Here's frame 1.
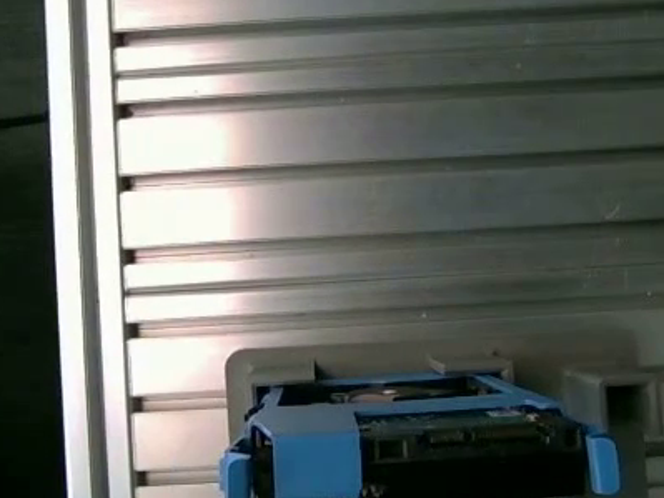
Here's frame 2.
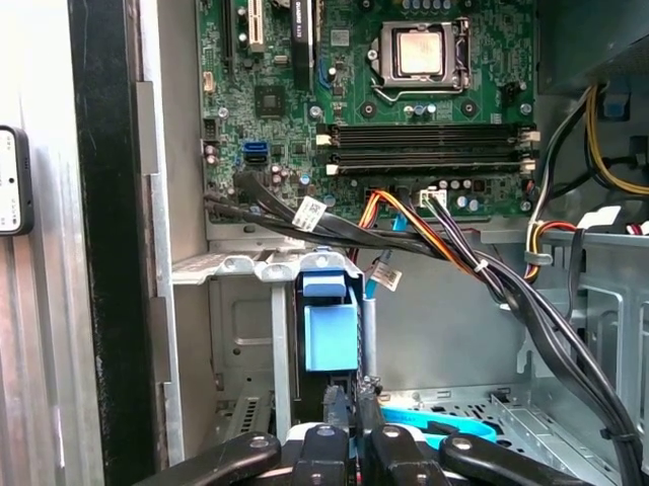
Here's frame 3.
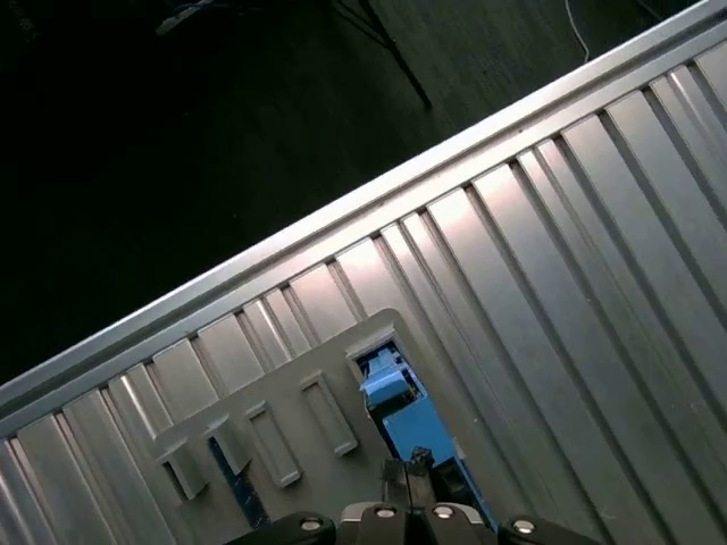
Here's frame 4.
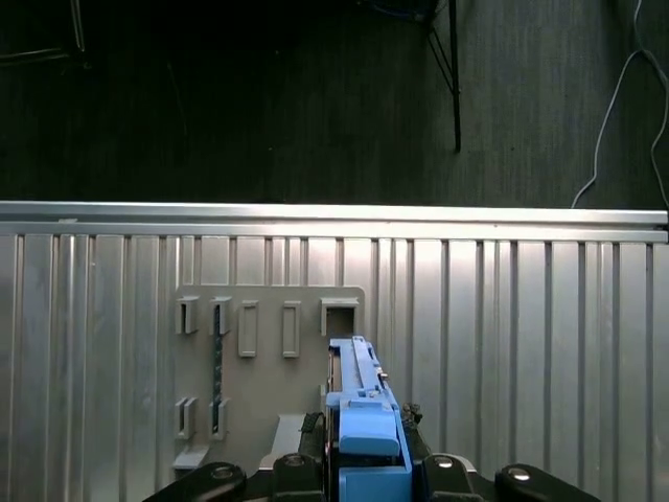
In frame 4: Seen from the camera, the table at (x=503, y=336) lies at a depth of 46 cm.
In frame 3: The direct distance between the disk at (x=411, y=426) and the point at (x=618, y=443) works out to 24 cm.
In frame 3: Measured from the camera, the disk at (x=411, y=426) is 18 cm away.
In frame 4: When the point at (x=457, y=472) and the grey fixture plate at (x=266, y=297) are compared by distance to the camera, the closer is the point at (x=457, y=472).
